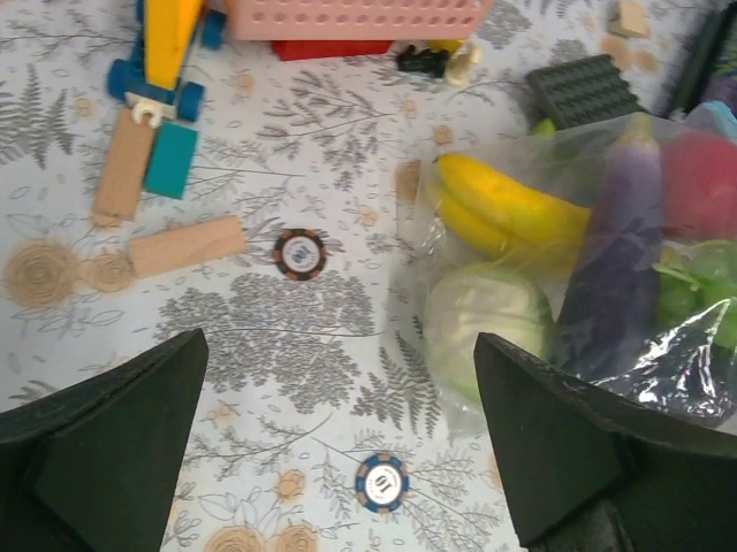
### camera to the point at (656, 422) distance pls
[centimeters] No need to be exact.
About 8 centimeters.

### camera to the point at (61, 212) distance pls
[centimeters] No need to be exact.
About 32 centimeters.

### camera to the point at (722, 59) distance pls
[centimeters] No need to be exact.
About 51 centimeters.

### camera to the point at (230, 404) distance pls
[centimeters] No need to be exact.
About 33 centimeters.

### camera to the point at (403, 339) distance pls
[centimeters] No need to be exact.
About 38 centimeters.

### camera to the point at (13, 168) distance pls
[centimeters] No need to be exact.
About 31 centimeters.

